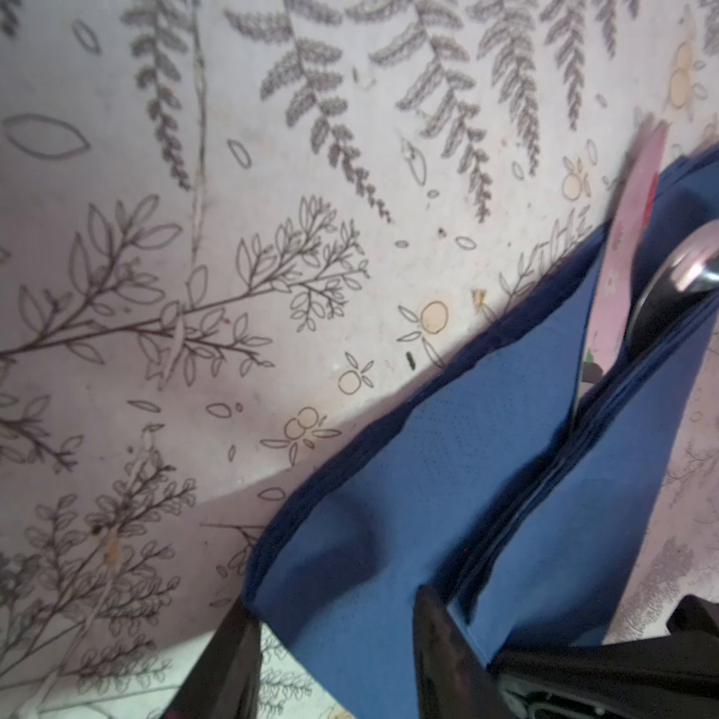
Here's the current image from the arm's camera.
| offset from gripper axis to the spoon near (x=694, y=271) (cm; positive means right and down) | [12, -6] |
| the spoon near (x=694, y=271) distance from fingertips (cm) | 15 |
